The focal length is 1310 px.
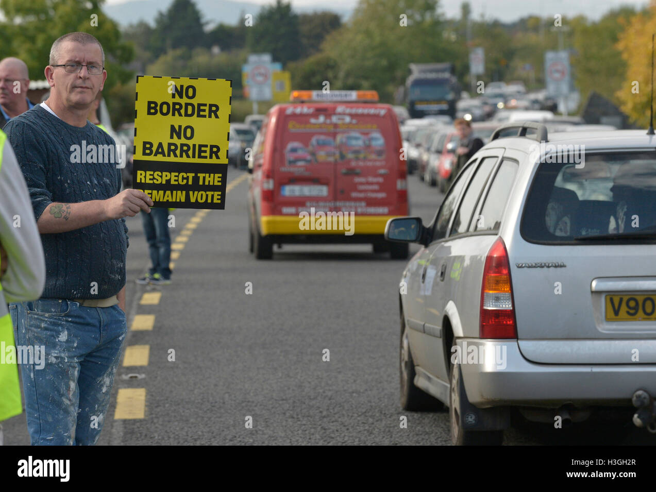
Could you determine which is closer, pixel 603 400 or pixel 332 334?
pixel 603 400

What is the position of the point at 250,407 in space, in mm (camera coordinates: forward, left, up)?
(7945, 468, -981)

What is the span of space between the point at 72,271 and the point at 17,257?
137cm

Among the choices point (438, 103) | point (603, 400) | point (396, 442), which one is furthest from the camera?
point (438, 103)

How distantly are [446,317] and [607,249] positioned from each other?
3.50ft

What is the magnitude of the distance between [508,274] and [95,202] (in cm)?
199

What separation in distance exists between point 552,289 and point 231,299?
7.94 metres

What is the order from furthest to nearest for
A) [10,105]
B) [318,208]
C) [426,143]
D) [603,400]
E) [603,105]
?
1. [603,105]
2. [426,143]
3. [318,208]
4. [10,105]
5. [603,400]

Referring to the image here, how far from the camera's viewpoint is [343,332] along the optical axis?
11.0 metres

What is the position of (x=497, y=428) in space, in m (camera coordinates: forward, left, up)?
(5.97, -0.77, -0.83)

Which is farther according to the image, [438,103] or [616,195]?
[438,103]

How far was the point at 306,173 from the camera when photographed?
16.9 metres

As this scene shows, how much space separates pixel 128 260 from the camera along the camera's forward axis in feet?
55.4

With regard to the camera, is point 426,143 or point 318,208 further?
point 426,143

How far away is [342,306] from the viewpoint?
41.8 ft

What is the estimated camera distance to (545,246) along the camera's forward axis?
225 inches

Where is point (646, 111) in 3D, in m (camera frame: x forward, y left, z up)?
(29.10, -7.08, 2.98)

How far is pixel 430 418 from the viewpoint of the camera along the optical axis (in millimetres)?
7723

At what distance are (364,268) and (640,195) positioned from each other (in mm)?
10492

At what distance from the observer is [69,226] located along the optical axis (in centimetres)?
456

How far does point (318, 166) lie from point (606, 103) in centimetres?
3586

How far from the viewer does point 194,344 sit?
10.4 meters

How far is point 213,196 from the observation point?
4.94 m
